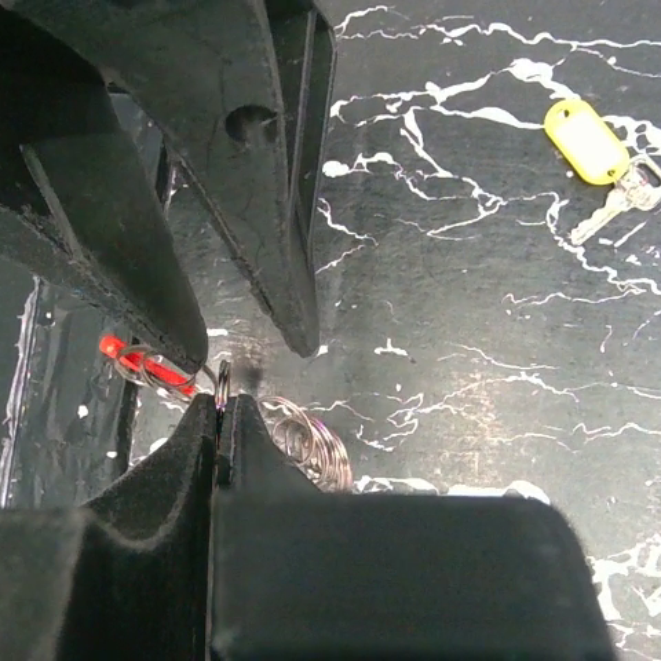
[request] What's the actual width across the yellow tag? Measure in inches.
[reply] 0.9 inches
[request] From this vantage point, how far off is the yellow tag? Measure in inches.
[reply] 11.3 inches
[request] What does the yellow tag measure lengthwise? Measure in inches.
[reply] 1.9 inches
